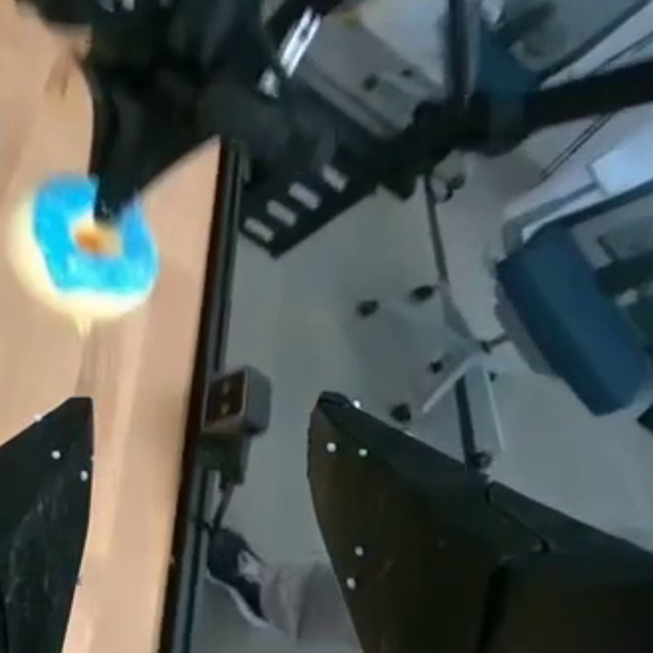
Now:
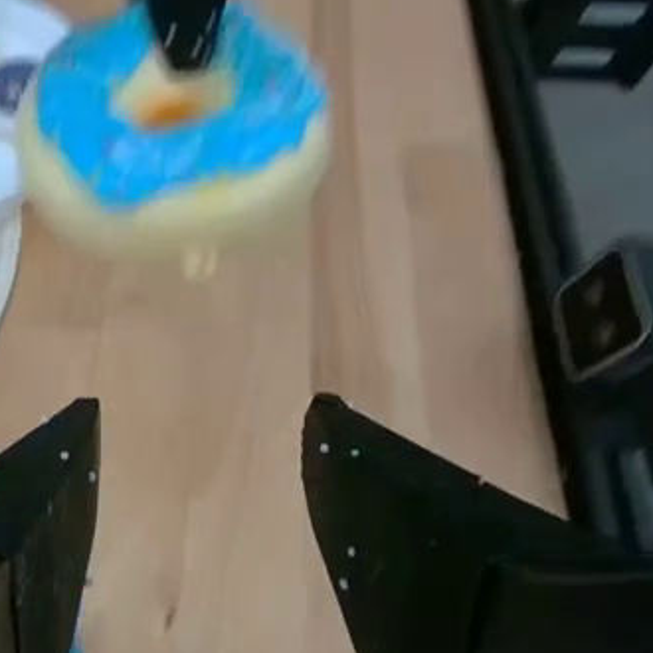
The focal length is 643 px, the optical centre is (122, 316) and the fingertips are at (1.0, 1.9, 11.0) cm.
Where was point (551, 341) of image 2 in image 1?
[199, 405]
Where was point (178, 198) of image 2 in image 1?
[89, 296]
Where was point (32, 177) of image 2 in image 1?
[20, 251]
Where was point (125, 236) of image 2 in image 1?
[59, 305]
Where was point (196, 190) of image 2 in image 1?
[98, 295]
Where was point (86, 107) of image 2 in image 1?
[58, 227]
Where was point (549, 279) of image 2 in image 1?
[208, 369]
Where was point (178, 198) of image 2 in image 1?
[89, 296]
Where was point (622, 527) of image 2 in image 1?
[198, 507]
